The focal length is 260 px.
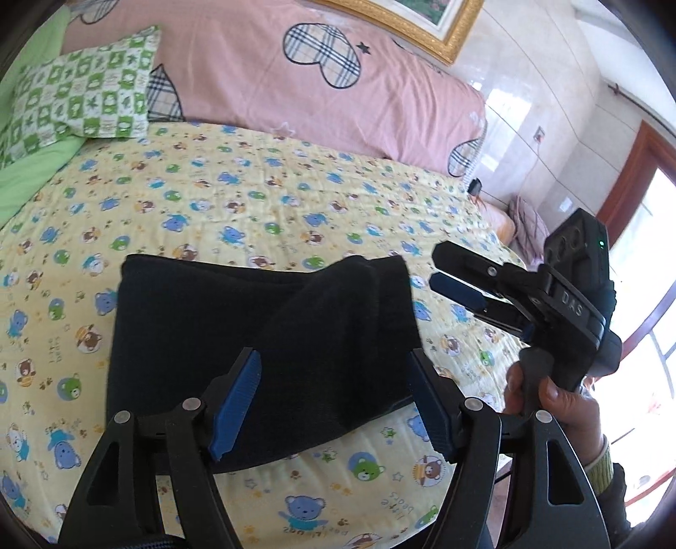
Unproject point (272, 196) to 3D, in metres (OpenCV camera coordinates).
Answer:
(-0.096, -0.141, 0.395)

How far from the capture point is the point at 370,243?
0.39 metres

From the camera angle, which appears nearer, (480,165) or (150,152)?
(150,152)

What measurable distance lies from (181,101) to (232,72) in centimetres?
12.2

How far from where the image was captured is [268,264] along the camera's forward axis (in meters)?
0.30

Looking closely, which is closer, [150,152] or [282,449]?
[282,449]

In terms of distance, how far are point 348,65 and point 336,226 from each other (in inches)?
17.24

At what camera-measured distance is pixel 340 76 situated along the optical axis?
467mm

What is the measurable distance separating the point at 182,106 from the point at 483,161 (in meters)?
1.27

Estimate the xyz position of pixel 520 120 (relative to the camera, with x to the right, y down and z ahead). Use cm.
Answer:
(96.7, -83.8, 86.8)

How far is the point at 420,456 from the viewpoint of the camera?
0.18 metres

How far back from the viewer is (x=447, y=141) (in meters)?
0.69

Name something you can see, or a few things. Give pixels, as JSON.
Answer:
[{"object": "green-and-white checked pillow", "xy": [84, 93]}, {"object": "dark navy folded pants", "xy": [253, 330]}]

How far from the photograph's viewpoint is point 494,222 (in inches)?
45.80

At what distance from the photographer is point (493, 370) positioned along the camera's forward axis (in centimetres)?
27.3

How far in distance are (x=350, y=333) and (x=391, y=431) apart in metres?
0.10

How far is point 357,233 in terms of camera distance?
397mm

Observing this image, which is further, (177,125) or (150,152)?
(177,125)
